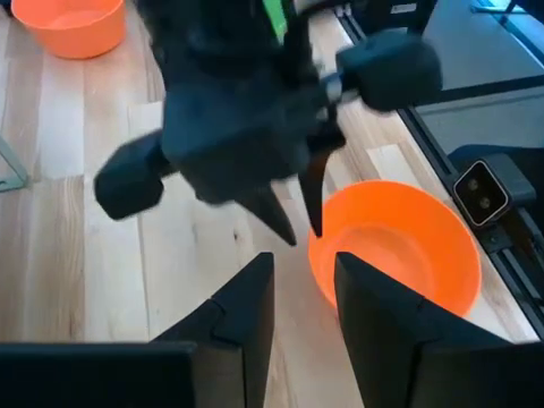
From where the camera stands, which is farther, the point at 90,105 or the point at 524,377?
the point at 90,105

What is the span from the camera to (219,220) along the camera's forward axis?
31.4 cm

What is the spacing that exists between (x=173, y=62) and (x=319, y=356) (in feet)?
0.69

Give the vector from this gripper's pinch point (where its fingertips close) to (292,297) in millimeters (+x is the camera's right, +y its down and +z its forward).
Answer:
(6, 52, 172)

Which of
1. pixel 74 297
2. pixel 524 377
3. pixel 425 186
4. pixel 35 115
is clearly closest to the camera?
pixel 524 377

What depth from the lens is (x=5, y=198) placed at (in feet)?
1.05

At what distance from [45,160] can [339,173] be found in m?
0.28

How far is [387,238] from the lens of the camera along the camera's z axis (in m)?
0.30

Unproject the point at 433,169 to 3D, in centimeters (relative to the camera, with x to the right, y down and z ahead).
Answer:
(15.5, -3.3, 35.0)

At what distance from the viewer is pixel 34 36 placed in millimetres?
445

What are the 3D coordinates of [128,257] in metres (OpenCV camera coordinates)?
(-0.115, 0.043, 0.294)

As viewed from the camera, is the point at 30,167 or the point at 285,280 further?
the point at 30,167

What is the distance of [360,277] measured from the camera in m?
0.09

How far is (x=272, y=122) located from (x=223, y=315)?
8.6cm

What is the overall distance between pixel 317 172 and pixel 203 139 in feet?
0.35

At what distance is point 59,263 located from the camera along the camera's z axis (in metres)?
0.29

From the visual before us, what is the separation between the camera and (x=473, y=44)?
184.6cm

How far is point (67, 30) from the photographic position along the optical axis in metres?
0.39

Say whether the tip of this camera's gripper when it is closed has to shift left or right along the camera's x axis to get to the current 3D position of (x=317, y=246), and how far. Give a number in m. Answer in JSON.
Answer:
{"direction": "right", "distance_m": 0.025}

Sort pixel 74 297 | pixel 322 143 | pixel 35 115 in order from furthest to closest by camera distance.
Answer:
pixel 35 115 > pixel 74 297 > pixel 322 143

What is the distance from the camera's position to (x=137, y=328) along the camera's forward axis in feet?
0.87

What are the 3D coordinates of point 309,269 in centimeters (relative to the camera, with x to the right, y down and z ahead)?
(3.0, 5.2, 29.3)

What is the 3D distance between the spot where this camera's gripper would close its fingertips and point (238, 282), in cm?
3.1

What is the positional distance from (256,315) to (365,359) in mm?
30

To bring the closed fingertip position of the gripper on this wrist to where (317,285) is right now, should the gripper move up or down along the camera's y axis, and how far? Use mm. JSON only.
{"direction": "down", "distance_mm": 42}

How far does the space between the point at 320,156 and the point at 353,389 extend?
159 millimetres
